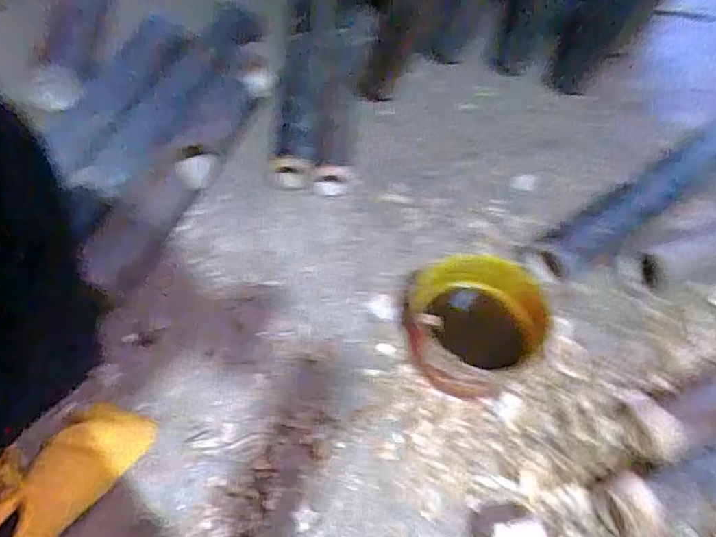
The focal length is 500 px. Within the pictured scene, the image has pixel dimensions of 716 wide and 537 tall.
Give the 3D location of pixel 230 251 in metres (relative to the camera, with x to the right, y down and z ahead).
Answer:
(-0.178, -0.025, 0.701)

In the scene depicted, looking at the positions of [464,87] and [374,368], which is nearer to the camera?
[374,368]

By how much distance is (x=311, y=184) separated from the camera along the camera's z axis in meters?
0.75

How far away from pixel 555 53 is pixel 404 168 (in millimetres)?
348

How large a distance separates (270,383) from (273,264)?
17.0 centimetres

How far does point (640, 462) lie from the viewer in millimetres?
522

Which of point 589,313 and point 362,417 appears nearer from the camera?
point 362,417

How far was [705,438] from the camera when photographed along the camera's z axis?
517 mm

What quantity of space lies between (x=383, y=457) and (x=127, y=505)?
0.882 ft

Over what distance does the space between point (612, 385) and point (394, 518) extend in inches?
11.68

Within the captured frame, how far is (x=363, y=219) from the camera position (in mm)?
736

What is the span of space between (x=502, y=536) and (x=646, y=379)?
0.866 feet

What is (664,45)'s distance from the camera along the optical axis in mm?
874

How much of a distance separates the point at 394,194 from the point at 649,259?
1.184 ft

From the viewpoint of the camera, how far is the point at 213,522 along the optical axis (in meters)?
0.52

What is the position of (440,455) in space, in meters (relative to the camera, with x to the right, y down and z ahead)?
(0.092, 0.209, 0.555)

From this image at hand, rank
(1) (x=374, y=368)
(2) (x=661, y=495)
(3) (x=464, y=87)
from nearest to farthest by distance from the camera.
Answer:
(2) (x=661, y=495) < (1) (x=374, y=368) < (3) (x=464, y=87)

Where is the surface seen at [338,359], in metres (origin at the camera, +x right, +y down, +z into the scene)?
(-0.024, 0.112, 0.616)

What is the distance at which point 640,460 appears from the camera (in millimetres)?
524

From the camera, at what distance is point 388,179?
2.529ft

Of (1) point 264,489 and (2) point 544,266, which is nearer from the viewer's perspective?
(1) point 264,489

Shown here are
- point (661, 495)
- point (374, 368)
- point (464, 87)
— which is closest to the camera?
point (661, 495)

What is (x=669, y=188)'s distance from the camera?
683 mm
